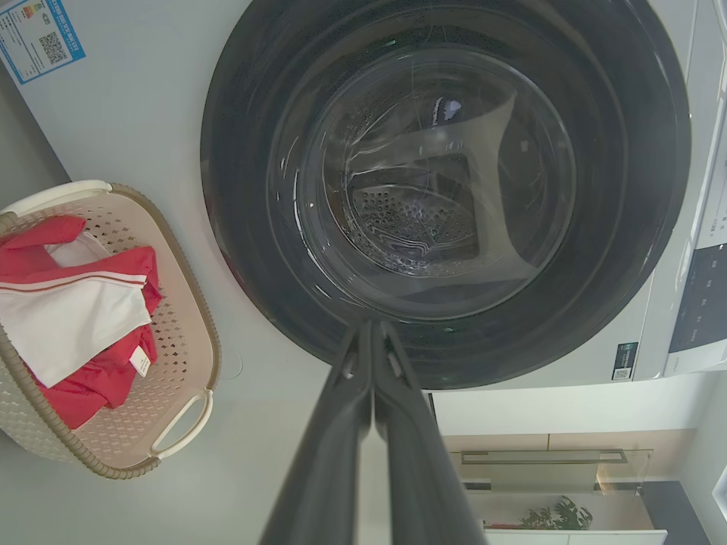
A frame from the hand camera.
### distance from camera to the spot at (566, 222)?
40.3cm

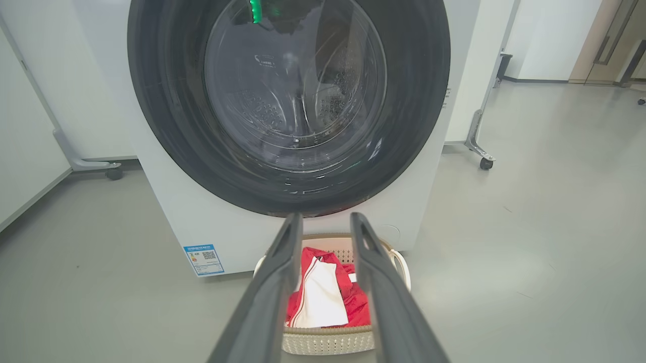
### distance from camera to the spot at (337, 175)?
47.7cm

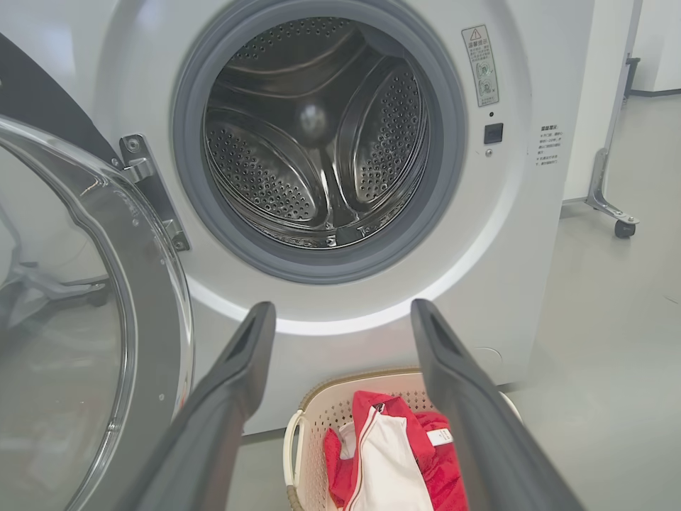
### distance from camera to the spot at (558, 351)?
76.4cm

